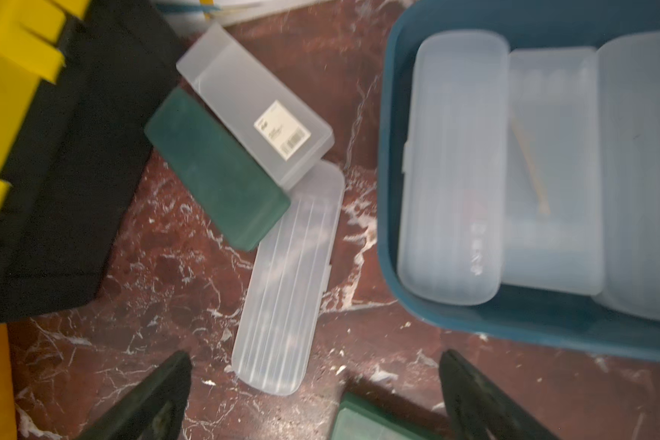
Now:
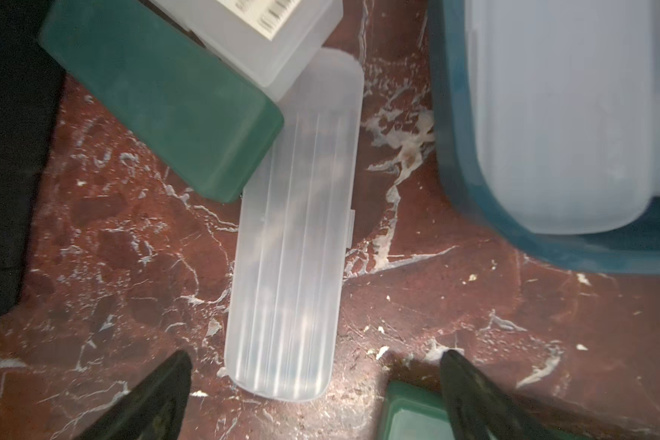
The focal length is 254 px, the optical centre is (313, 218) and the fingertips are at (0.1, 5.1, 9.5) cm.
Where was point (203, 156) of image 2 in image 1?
[237, 222]
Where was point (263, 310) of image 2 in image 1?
[262, 327]
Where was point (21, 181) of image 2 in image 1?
[113, 215]
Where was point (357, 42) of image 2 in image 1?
[344, 155]
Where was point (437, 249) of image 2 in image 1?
[385, 300]
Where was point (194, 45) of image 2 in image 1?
[242, 152]
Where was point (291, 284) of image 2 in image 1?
[282, 311]
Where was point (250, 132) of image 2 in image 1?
[267, 212]
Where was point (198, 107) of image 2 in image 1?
[238, 191]
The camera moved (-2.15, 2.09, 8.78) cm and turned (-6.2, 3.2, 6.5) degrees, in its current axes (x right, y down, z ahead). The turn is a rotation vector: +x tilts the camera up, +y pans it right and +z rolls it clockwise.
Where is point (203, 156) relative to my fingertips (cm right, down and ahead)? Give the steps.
Match in image 1: (237, 222)
Lens distortion: small, but non-square pixels can throw off triangulation
Depth by eye ≈ 15.2 cm
Right of the camera ≈ -6.5 cm
Down from the camera ≈ -3.5 cm
Offset = (right, down, depth) - fingertips = (-6.5, -3.5, 15.2) - (0.1, 5.1, 9.5) = (-6.6, -8.6, 5.7) cm
Would the fingertips close on that exact spot? no
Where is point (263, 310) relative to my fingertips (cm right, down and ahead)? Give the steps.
Match in image 1: (262, 327)
Lens distortion: small
Corrected for the turn = (262, 327) rotated by (6.2, -3.2, -6.5) degrees = (260, 302)
Disparity in y = 302 - 310 = -8 px, too small to triangulate
Depth by eye ≈ 18.3 cm
Right of the camera ≈ -3.6 cm
Down from the camera ≈ 6.2 cm
Offset = (right, down, depth) - fingertips = (-3.6, 6.2, 18.3) - (0.1, 5.1, 9.5) = (-3.7, 1.1, 8.8) cm
Would the fingertips close on that exact spot? no
